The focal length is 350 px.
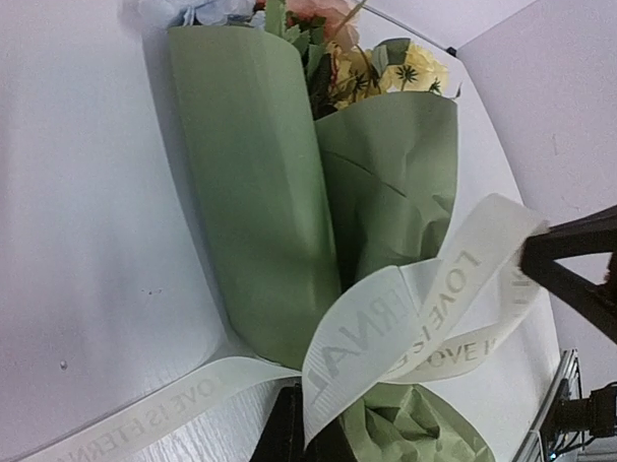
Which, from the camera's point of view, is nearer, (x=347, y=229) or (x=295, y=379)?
(x=347, y=229)

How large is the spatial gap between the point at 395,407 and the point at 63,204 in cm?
21.7

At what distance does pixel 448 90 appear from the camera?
0.538 metres

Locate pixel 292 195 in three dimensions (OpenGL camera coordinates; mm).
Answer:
(-8, 16, -159)

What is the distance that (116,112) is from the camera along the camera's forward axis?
0.608 ft

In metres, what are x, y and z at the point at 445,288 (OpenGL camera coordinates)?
(0.052, -0.022, -0.122)

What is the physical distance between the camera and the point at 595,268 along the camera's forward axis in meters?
0.526

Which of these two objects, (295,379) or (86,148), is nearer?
(86,148)

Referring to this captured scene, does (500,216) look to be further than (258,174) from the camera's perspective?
No

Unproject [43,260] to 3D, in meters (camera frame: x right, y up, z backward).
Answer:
(-0.135, -0.016, -0.140)

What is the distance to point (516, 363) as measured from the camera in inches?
16.61

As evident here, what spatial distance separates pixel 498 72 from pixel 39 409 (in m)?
0.888

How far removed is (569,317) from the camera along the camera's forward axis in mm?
587

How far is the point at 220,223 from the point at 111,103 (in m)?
0.110

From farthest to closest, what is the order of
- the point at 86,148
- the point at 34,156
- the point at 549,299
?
1. the point at 549,299
2. the point at 86,148
3. the point at 34,156

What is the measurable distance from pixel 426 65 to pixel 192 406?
1.105ft

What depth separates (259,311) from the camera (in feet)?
0.575

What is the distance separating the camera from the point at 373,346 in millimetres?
99

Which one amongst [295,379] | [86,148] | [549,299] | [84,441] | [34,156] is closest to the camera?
[84,441]

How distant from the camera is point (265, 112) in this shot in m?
0.157

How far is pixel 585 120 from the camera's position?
517mm

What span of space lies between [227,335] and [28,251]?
4.77 inches

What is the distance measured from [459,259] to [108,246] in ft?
0.559
